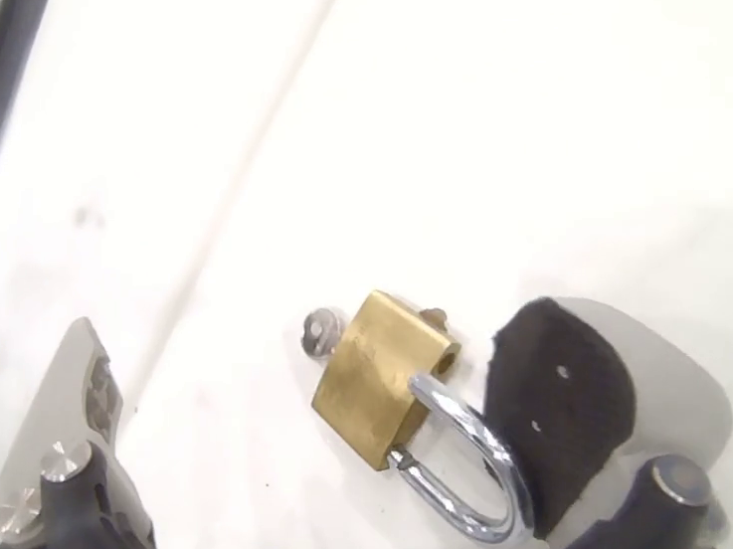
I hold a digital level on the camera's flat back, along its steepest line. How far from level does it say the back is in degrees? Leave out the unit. 35
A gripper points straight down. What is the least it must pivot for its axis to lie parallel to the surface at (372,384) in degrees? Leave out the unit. 87
